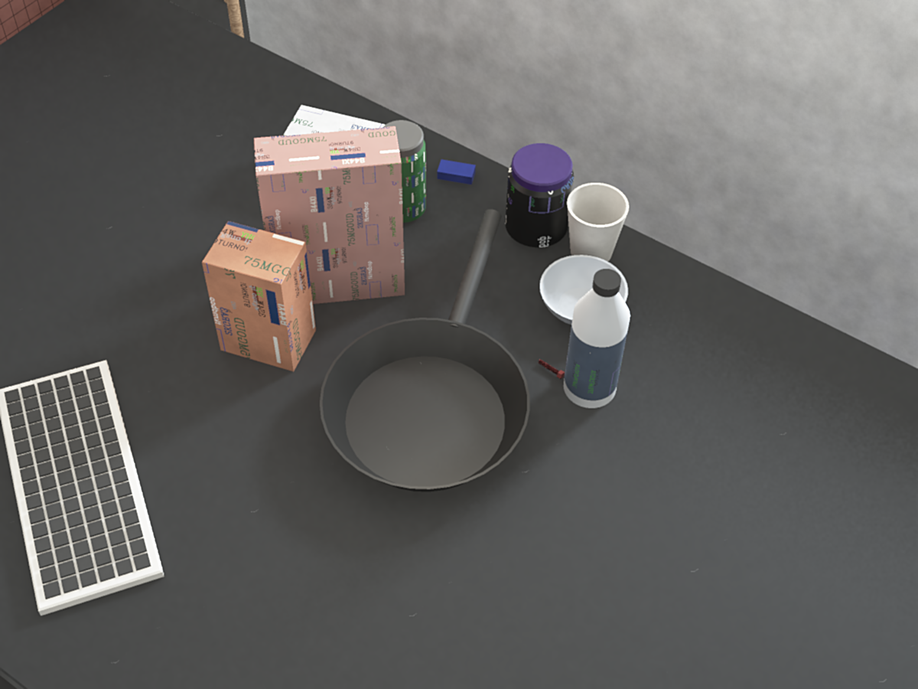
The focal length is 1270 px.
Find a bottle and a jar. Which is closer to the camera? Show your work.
Bottle: at (597, 342), depth ≈ 140.1 cm
Jar: at (538, 195), depth ≈ 157.6 cm
Depths: 140.1 < 157.6
Closer to the camera: bottle
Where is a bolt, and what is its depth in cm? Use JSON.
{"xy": [551, 369], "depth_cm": 152.4}
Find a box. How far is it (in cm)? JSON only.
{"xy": [260, 295], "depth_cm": 142.7}
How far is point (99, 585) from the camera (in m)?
1.331
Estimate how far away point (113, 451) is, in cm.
143.1
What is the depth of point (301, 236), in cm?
149.1
